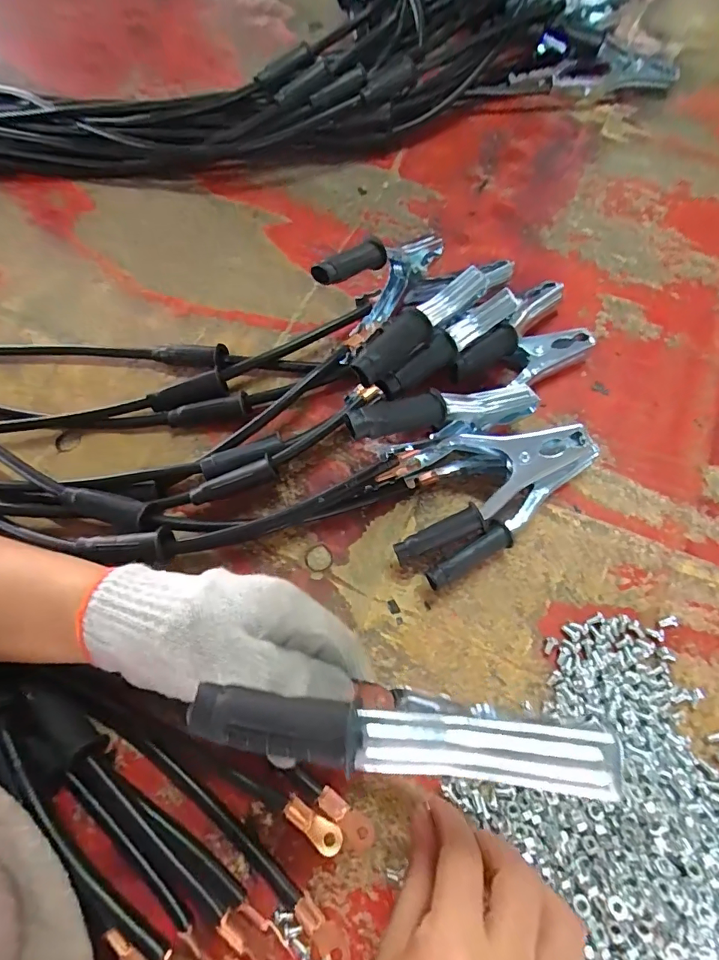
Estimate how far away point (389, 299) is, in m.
0.355
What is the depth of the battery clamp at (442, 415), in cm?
30.9
